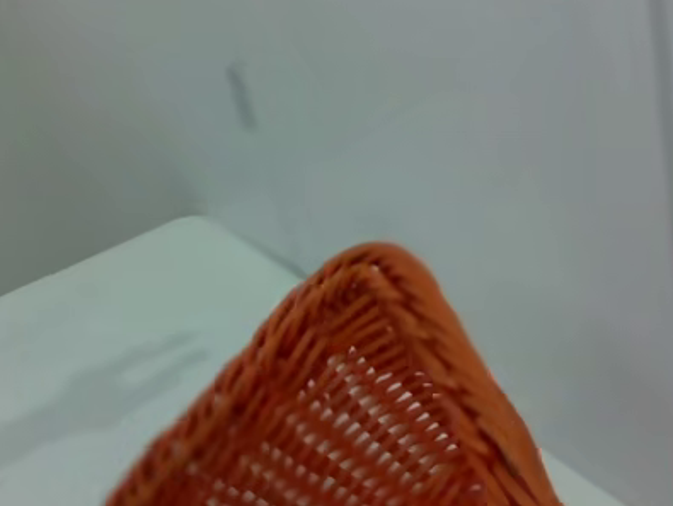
Find the depth of the spot at (443, 212).
A) 51.5 cm
B) 113.0 cm
Answer:
A
Which lies at the greater depth: the spot at (237, 334) or the spot at (11, 118)?
A) the spot at (237, 334)
B) the spot at (11, 118)
Answer:
B
Of the spot at (208, 224) and the spot at (602, 155), which sits deeper in the scene?
A) the spot at (602, 155)
B) the spot at (208, 224)
Answer:
B
Need to know the nearer one: the spot at (183, 254) or the spot at (626, 33).
A) the spot at (626, 33)
B) the spot at (183, 254)
Answer:
A
